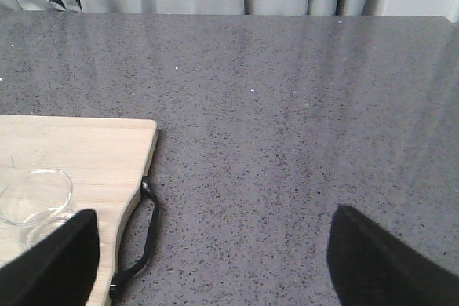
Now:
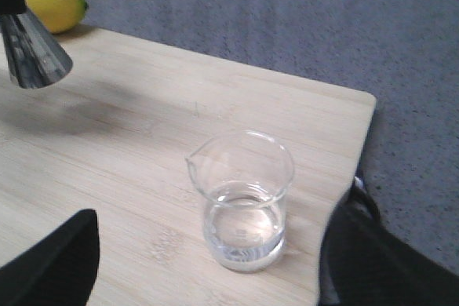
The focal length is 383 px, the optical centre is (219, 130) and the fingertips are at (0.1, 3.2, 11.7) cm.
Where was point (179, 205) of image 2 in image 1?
[3, 242]
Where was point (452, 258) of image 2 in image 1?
[208, 217]
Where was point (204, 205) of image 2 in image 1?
[20, 234]
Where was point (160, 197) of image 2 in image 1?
out of view
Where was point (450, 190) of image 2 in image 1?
[209, 173]
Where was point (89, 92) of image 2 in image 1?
out of view
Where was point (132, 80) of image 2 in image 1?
out of view
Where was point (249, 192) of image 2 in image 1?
[56, 214]
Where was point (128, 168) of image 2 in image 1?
out of view
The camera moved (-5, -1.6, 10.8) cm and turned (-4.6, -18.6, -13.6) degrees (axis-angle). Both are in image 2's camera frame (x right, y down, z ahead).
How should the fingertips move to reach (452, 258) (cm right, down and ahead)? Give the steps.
Same point in image 1: (208, 217)
Lens distortion: small
With the camera's turn undone = (208, 217) rotated by (4.6, 18.6, 13.6) degrees = (316, 198)
Disparity in x = 316 − 452 = -136 px
Pixels from centre = 316 − 219 = 97 px
Depth = (focal length × move right − pixels from centre × move ahead) / disparity = (383 × (-5) − 97 × 10.8) / (-136) = (-1915 − 1047.6) / (-136) = -2962.6 / (-136) = 21.8 cm
Right of the camera ≈ 13.1 cm
Down from the camera ≈ 7.2 cm
Offset = (right, down, depth) − fingertips = (13.1, 7.2, 21.8) − (0.1, 3.2, 11.7) = (13.0, 4.0, 10.1) cm
Between the fingers? no
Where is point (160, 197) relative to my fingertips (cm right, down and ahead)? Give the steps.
Same point in image 1: out of view, so can't triangulate
Estimated depth ≈ 24.0 cm
Right of the camera = (x − centre x) × depth / focal length = (160 − 219) × 24.0 / 383 = -3.7 cm
Down from the camera = (y − centre y) × depth / focal length = (197 − 130) × 24.0 / 383 = 4.2 cm
Offset = (right, down, depth) − fingertips = (-3.7, 4.2, 24.0) − (0.1, 3.2, 11.7) = (-3.8, 1.0, 12.3) cm
Between the fingers? no
